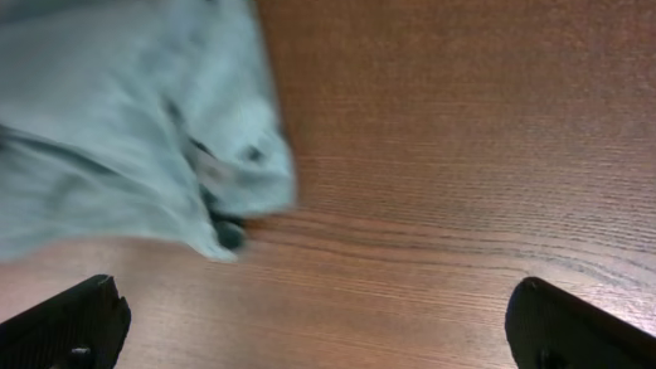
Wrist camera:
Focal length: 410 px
Q: Which of point (x=503, y=249) and point (x=560, y=59) is at the greater distance from the camera?
A: point (x=503, y=249)
Q: What distance separates point (x=382, y=69) from the camera, in cm?
A: 24.5
Q: What's the distance from my viewpoint to point (x=547, y=101), in cm?
A: 22.8
Q: Pick the nearer of point (x=440, y=193) and point (x=220, y=295).
A: point (x=440, y=193)
Q: What's the distance from my viewpoint to point (x=443, y=188), in cm?
A: 25.5
